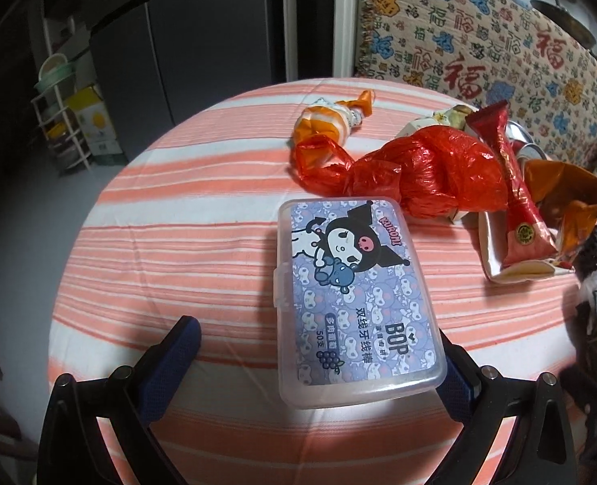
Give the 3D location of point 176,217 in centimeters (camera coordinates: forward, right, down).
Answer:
(15.3, -8.2, -1.7)

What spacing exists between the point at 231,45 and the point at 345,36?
0.295m

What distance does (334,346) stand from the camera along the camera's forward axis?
0.237ft

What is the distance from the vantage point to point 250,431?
0.079 meters

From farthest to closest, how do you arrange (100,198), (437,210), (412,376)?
(100,198) > (437,210) > (412,376)

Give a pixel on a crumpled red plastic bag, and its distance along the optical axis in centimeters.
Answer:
[421, 175], 10.6 centimeters

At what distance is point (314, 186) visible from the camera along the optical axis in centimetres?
16.1

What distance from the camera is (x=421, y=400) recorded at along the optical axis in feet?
0.272

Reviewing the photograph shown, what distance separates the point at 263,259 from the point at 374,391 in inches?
3.46

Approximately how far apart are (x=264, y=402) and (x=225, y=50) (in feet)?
2.436

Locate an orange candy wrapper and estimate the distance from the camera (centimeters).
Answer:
(332, 119), 16.3 centimeters

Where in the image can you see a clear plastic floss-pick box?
[348, 296]

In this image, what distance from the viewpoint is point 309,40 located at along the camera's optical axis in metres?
0.454

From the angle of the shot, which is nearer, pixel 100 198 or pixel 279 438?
pixel 279 438

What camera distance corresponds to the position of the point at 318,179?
0.515 ft

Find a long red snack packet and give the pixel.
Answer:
(518, 187)

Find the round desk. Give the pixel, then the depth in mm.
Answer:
[195,240], 141 mm

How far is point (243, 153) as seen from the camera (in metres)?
0.193

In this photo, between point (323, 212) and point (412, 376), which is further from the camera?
point (323, 212)

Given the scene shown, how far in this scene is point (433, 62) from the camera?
44.1 cm

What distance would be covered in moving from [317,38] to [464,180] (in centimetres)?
57.4

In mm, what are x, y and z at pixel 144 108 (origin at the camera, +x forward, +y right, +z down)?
(685, -564, -492)
